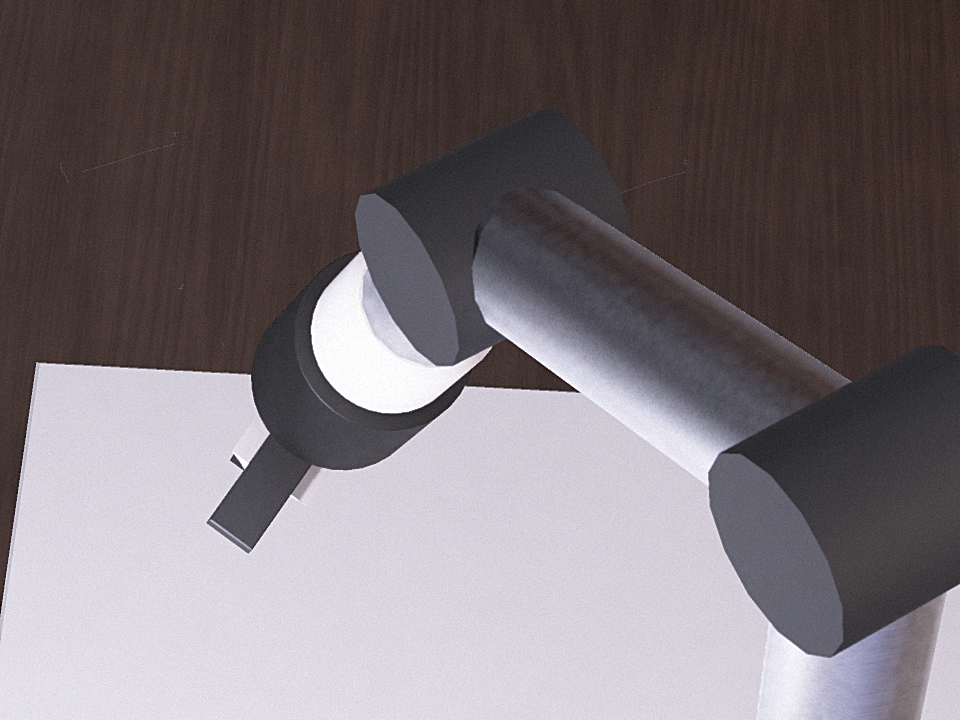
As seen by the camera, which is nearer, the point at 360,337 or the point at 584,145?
the point at 584,145

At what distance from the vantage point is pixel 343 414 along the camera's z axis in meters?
1.133

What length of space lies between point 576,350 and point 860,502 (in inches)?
5.33

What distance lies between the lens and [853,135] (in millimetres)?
2745

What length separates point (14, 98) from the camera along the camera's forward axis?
274.0 cm

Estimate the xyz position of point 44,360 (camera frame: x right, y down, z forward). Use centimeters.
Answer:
(-31.8, 0.0, 260.0)

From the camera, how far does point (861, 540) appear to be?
0.833m

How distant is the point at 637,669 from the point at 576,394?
15.0 centimetres

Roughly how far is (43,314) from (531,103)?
1.372ft

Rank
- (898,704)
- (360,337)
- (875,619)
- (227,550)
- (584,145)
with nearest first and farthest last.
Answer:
(875,619), (898,704), (584,145), (360,337), (227,550)

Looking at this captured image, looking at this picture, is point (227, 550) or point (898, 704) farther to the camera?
point (227, 550)

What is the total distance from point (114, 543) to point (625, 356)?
0.724 meters

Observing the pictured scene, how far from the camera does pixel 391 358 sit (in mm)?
1088

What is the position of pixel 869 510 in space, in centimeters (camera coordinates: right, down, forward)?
(9.1, 3.5, 83.5)

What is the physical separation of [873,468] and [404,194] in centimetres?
21.6

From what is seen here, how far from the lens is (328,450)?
1169 mm

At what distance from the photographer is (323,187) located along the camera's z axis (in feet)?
8.857

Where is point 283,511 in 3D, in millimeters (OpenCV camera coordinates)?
(-90, 69, 1630)

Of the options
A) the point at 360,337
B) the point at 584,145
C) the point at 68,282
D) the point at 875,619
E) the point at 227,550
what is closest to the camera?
the point at 875,619

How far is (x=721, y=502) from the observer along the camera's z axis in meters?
0.869

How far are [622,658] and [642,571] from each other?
0.154ft

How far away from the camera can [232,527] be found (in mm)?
1176
